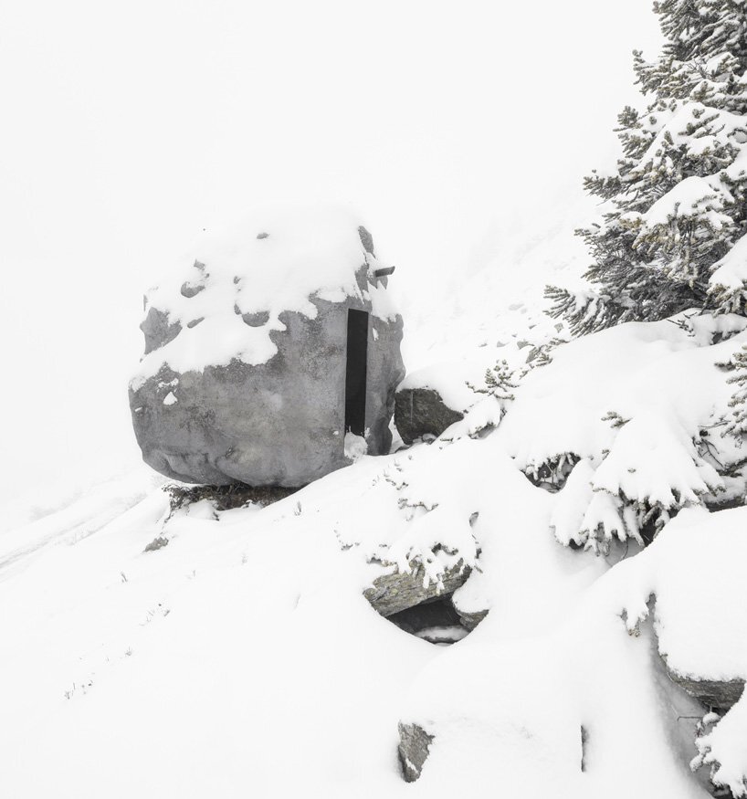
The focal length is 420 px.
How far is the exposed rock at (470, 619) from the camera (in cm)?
392.4
